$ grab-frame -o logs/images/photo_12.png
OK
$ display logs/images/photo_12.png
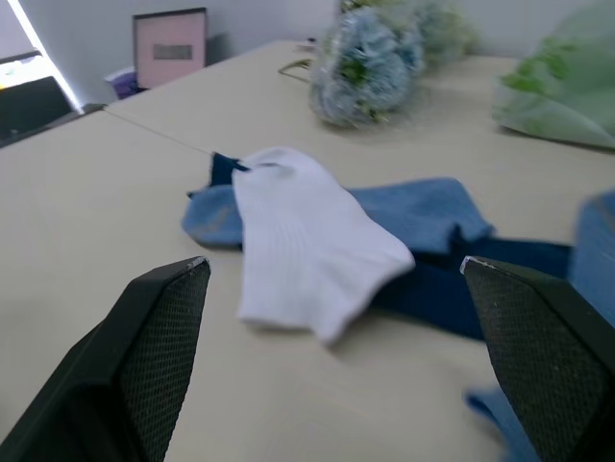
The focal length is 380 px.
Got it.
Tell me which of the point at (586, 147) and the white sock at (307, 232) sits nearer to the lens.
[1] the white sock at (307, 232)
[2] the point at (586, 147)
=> [1]
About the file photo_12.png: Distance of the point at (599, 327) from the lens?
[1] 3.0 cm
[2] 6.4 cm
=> [2]
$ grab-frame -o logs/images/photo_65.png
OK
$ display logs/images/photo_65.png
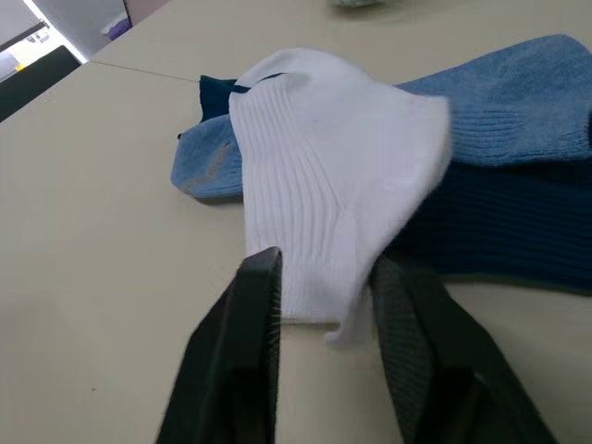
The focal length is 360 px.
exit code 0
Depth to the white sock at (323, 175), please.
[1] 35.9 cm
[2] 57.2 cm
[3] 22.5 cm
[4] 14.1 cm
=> [4]
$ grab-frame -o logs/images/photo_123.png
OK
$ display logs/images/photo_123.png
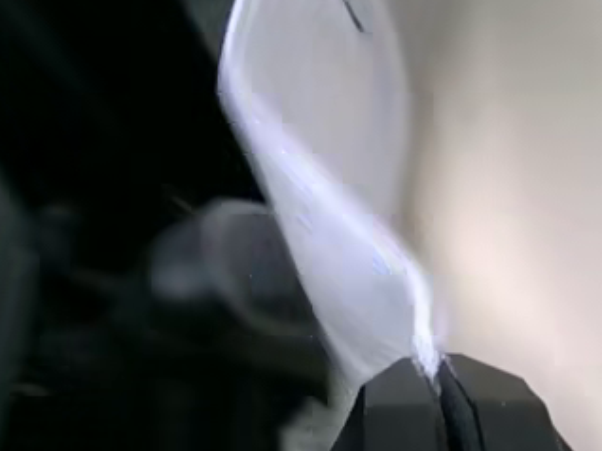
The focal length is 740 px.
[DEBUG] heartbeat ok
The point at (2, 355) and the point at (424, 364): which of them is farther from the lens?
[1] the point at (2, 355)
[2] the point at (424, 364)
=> [1]
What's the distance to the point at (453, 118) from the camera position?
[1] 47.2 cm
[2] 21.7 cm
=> [2]
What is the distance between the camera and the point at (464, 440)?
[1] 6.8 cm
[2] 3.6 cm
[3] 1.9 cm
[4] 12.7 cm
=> [1]
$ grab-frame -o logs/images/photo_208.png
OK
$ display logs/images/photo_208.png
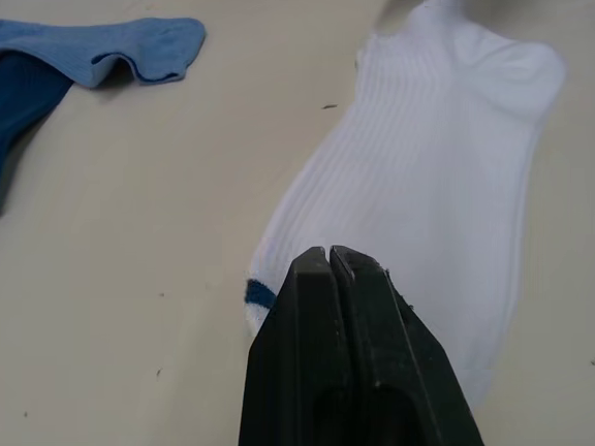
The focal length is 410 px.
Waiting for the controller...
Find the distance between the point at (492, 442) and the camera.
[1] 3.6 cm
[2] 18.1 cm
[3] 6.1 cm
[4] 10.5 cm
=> [4]
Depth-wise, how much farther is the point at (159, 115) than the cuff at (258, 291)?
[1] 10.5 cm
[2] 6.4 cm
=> [1]
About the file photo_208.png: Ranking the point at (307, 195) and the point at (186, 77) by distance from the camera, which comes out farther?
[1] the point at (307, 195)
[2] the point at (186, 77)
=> [2]
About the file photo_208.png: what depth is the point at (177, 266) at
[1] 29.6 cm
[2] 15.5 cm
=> [2]
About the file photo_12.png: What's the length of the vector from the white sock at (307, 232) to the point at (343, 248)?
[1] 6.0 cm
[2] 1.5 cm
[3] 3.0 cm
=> [3]
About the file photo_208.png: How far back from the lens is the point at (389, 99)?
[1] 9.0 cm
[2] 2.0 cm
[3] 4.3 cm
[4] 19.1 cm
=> [4]
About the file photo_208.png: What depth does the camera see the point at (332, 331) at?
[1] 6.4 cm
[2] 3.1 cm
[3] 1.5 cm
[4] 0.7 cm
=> [1]
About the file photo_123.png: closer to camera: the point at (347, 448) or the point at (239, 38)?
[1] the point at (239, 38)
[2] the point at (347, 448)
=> [2]
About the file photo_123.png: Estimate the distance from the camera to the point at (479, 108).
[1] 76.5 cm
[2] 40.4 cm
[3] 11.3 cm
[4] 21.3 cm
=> [4]
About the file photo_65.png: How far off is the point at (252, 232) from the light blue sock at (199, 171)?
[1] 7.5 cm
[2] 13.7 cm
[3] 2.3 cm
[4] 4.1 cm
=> [1]
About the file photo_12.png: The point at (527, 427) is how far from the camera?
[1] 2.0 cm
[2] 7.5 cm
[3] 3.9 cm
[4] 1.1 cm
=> [2]
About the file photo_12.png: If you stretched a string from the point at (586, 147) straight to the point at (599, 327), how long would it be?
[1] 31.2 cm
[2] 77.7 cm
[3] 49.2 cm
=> [1]
